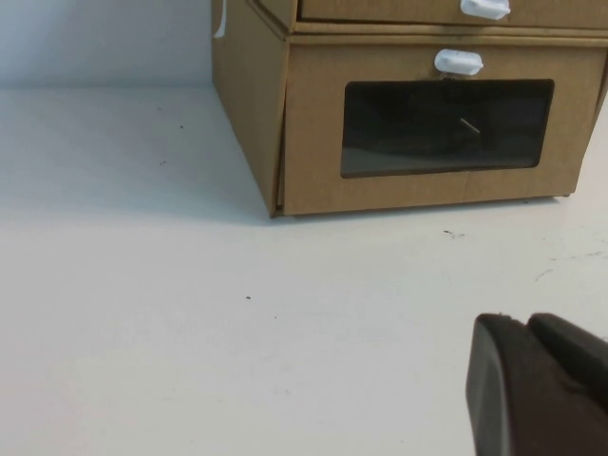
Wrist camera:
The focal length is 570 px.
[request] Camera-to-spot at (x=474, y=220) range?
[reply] Roughly 48.2 cm.
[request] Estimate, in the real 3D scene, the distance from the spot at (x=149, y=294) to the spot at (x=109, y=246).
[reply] My estimate is 6.5 cm.
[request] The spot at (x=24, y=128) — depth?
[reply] It's about 56.5 cm away.
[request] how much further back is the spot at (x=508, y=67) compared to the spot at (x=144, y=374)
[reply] Around 12.6 cm, I think.
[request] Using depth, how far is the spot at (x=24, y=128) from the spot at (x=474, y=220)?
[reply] Roughly 43.2 cm in a straight line.
